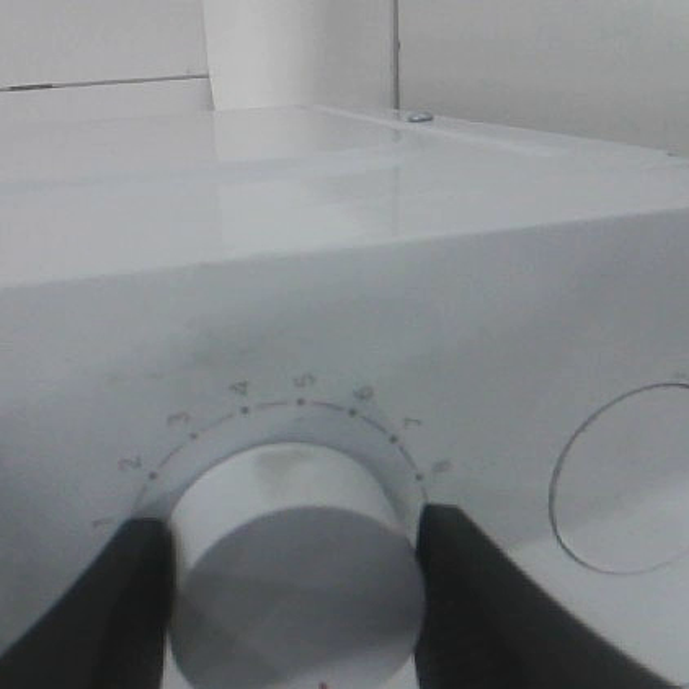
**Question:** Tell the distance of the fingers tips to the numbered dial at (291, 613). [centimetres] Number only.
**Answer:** 1.2

